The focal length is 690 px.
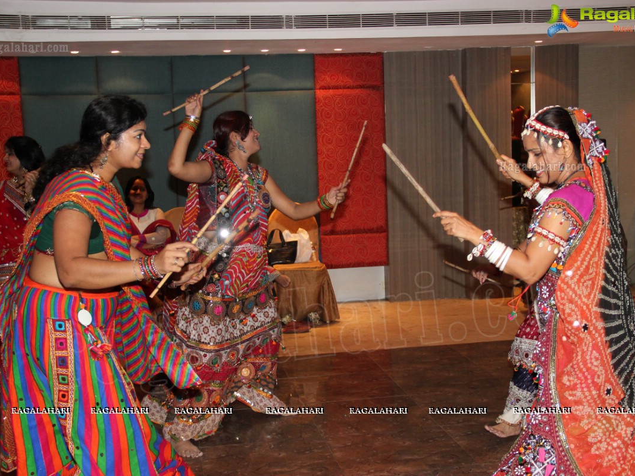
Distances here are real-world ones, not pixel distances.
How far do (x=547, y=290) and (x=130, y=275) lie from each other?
140cm

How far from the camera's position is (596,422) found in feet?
7.37

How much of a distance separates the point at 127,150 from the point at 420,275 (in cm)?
457

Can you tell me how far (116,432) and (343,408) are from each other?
180cm

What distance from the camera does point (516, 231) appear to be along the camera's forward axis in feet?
21.7

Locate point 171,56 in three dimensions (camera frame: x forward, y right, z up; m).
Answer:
(6.07, -1.28, 1.59)

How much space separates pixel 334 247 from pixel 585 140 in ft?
13.9

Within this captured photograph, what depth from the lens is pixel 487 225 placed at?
645 centimetres

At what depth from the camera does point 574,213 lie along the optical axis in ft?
7.33

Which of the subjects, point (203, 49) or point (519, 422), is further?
point (203, 49)

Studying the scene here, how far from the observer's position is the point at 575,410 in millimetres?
2251

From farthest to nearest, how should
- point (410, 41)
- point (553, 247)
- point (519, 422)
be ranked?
point (410, 41) > point (519, 422) > point (553, 247)

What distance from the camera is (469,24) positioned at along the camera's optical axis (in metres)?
5.55

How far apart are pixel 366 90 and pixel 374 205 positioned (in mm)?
1066

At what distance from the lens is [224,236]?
3352mm

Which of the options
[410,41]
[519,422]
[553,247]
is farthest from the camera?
[410,41]

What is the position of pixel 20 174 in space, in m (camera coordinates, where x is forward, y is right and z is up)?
(3.98, -1.69, 0.36)

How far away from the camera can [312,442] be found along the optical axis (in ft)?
10.8

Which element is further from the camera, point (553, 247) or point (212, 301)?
point (212, 301)

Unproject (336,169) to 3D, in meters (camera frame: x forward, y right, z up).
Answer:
(6.37, 0.18, 0.63)

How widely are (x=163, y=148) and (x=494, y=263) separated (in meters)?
4.45

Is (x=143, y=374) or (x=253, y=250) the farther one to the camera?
(x=253, y=250)

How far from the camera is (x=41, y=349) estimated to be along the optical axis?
2.15m
